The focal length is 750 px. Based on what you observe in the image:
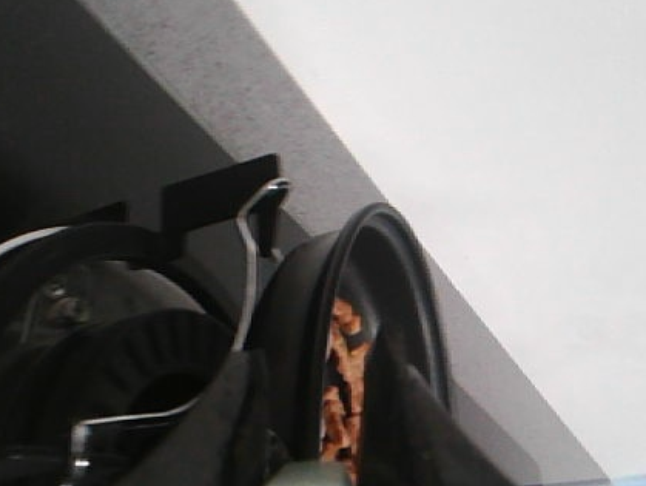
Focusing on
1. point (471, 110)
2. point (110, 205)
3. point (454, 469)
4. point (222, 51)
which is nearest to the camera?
point (454, 469)

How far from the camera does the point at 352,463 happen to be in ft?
1.012

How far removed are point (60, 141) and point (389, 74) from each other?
9.35 inches

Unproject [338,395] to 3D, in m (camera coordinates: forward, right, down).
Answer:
(0.313, 0.006, 0.063)

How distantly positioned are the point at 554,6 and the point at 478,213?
0.647ft

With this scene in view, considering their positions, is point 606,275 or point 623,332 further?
point 623,332

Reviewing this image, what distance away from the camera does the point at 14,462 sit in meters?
0.145

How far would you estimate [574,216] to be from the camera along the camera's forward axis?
0.574m

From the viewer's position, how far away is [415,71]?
1.488 feet

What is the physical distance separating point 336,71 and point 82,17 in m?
0.190

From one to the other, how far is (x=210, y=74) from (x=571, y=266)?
382 mm

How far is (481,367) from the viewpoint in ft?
2.265

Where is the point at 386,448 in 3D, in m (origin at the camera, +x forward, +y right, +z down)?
(0.101, 0.008, 0.027)

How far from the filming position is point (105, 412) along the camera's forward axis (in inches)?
8.22

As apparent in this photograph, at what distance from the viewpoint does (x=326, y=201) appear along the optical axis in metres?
0.471

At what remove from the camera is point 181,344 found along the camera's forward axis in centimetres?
24.8

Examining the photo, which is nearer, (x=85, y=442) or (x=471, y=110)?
(x=85, y=442)

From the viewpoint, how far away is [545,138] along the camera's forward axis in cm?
49.9

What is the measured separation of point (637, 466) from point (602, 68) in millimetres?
826

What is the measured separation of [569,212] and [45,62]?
414mm

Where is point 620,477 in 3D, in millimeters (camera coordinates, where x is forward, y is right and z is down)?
(1140, 446, 351)

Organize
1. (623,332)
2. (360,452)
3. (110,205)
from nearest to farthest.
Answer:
1. (360,452)
2. (110,205)
3. (623,332)

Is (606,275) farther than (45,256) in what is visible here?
Yes
